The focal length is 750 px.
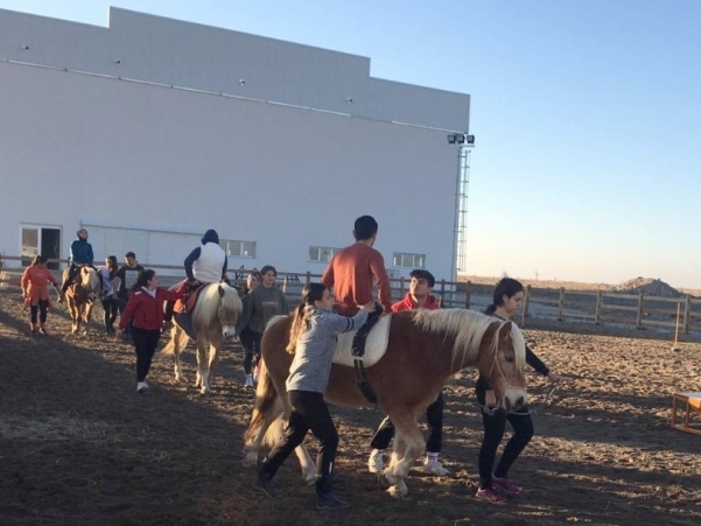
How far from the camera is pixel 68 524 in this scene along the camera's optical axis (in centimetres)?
459

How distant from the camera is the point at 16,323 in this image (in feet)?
51.5

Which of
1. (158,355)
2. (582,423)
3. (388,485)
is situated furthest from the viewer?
(158,355)

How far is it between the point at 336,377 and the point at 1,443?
3.11 meters

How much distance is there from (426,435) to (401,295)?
17294 mm

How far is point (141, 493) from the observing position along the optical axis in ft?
17.2

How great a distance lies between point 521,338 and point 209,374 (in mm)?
5720

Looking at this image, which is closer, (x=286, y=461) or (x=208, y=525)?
(x=208, y=525)

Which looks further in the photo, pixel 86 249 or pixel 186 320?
pixel 86 249

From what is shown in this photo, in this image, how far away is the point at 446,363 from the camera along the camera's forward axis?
5291 mm

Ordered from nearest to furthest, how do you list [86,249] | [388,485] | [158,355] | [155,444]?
[388,485] < [155,444] < [158,355] < [86,249]

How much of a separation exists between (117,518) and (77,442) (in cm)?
213

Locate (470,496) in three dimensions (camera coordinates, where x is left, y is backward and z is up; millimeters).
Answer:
(-896, -5597, -1740)

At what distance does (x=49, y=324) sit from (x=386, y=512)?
12672 mm

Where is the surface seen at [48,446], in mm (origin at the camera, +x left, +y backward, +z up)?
(2572, -6445, -1560)

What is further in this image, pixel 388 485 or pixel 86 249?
pixel 86 249

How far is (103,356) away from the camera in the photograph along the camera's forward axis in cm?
1215

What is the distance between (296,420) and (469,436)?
345 cm

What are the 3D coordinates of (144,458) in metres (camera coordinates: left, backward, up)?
(1.69, -6.20, -1.61)

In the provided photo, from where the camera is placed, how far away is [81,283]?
14602 mm

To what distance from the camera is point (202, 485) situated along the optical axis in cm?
547

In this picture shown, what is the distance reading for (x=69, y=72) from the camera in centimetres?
2879

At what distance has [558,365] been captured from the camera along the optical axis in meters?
13.7
